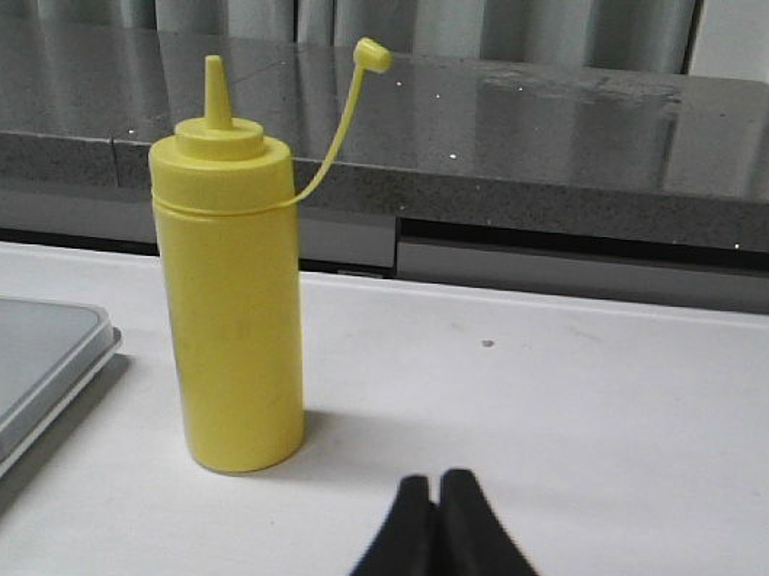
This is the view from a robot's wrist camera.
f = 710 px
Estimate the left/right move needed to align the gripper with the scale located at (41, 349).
left: 222 millimetres
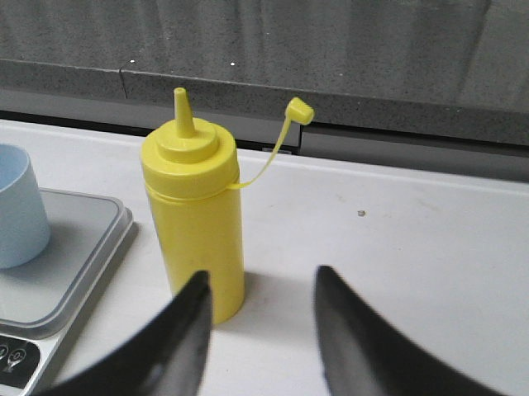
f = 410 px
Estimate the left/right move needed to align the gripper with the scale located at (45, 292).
left: 175 millimetres
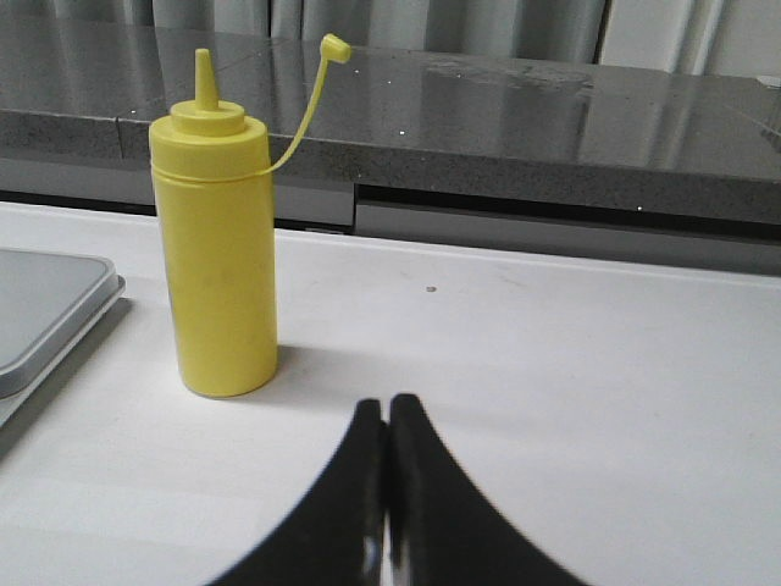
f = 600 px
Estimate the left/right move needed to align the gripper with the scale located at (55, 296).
left: 222 millimetres
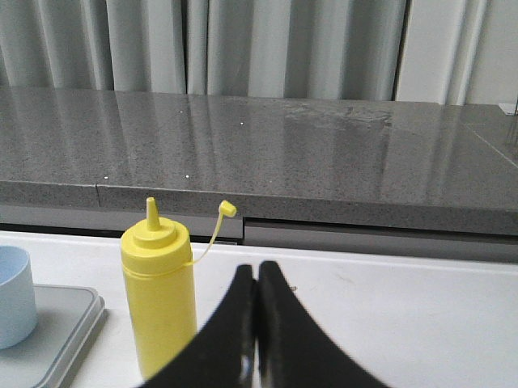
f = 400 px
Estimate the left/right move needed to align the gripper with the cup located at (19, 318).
left: 238 millimetres
